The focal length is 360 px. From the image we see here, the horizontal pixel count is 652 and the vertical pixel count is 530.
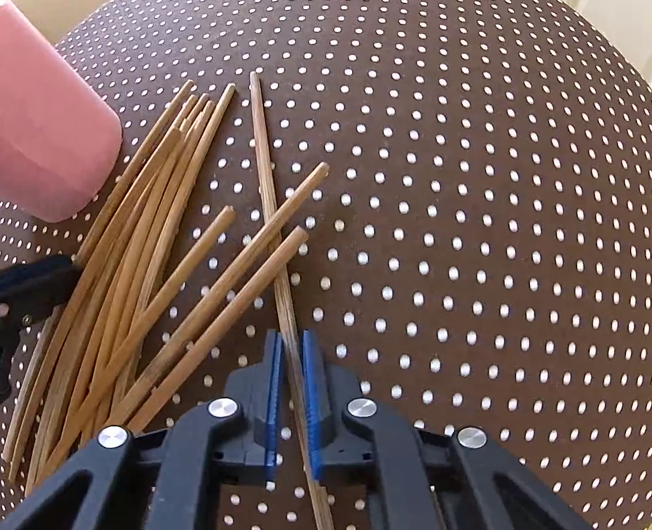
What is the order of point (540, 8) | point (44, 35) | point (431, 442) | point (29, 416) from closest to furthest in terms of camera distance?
point (431, 442) < point (29, 416) < point (540, 8) < point (44, 35)

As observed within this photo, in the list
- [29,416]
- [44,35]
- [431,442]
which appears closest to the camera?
[431,442]

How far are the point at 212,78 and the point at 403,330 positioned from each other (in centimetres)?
17.7

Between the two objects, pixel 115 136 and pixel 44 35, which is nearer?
pixel 115 136

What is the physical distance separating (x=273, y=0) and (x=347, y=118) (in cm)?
12.8

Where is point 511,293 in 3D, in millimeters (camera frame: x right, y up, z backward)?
(81, -13, -139)

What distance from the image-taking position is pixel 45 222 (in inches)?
7.03

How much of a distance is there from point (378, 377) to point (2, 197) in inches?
8.71

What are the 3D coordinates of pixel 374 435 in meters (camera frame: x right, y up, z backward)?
(0.011, -0.037, -0.070)

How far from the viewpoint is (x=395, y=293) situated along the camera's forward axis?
145 millimetres

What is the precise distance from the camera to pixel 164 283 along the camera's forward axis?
0.512 ft

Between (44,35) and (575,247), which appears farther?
(44,35)

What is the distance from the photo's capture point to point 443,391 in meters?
0.133

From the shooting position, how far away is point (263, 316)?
0.147 m

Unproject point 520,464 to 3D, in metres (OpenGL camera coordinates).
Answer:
(0.042, -0.042, -0.058)

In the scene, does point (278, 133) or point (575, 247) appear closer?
point (575, 247)

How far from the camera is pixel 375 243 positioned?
151mm

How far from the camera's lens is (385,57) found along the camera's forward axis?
17.5 centimetres

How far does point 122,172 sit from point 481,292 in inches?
7.87

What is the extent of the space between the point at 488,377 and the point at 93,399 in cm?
17.2

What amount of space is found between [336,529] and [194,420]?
0.328ft

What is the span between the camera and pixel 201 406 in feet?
0.250

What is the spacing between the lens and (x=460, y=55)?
171mm
